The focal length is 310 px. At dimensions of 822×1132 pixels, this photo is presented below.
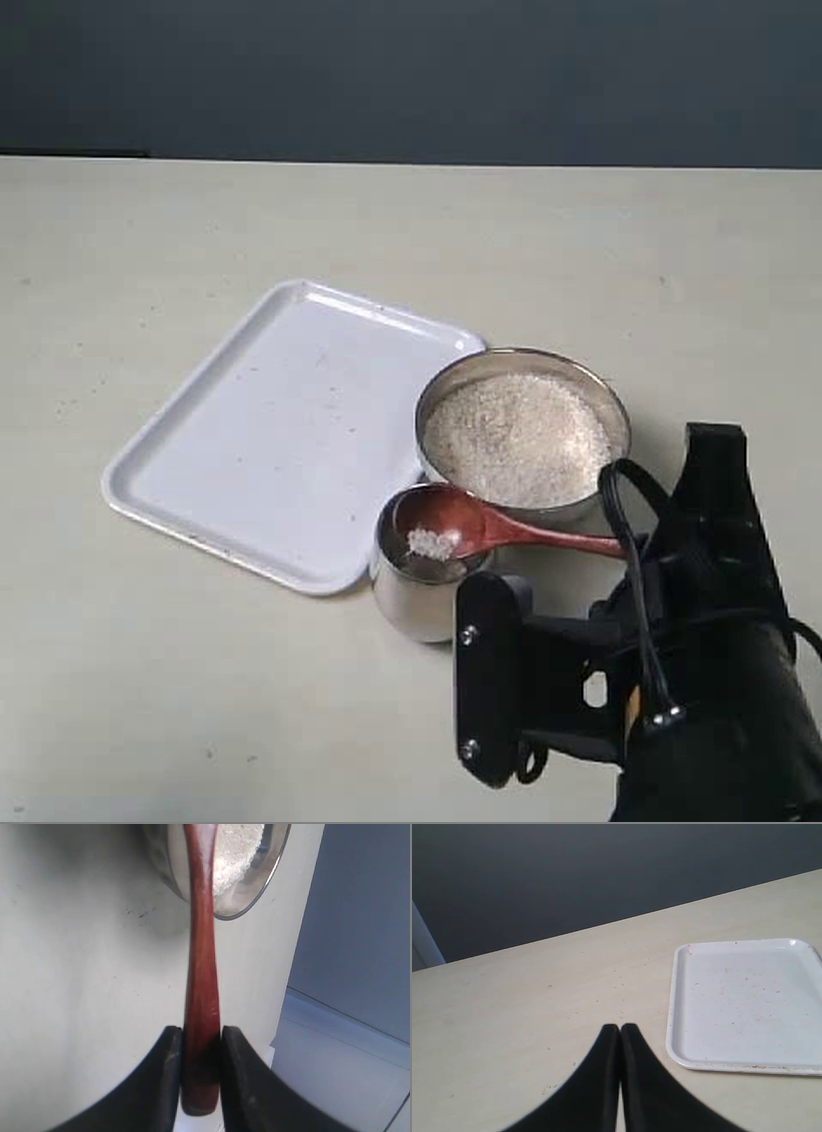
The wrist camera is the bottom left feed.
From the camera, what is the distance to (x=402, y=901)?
78.1 cm

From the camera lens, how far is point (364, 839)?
0.76 m

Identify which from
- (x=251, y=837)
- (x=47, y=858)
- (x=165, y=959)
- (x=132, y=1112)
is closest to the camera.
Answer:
(x=132, y=1112)

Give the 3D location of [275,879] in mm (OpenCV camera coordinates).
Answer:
(103, -122, 454)

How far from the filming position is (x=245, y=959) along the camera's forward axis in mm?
466

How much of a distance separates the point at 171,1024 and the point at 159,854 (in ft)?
0.69

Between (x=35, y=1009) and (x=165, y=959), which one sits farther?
(x=165, y=959)

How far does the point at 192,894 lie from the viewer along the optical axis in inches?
4.45

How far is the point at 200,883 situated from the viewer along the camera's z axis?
112 millimetres

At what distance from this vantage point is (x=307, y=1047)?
1131mm

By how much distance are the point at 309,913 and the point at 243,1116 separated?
94.5 cm

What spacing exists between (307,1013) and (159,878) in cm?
95.7

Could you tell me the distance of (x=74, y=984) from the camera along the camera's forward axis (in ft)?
0.71

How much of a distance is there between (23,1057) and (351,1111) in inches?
48.77

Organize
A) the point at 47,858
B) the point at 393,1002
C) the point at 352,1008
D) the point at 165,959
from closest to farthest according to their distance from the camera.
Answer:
the point at 47,858, the point at 165,959, the point at 393,1002, the point at 352,1008

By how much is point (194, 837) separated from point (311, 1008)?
1.06 metres

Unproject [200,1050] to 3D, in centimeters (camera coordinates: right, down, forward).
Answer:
(-0.1, 2.9, 10.6)

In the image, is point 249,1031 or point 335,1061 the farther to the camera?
point 335,1061

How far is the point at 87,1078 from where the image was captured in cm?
26.3

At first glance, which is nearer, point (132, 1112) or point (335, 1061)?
point (132, 1112)

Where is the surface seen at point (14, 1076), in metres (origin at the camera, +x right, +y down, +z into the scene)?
(-0.121, 0.072, 0.204)

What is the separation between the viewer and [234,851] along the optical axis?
0.25 meters

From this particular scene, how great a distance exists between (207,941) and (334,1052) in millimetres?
1104
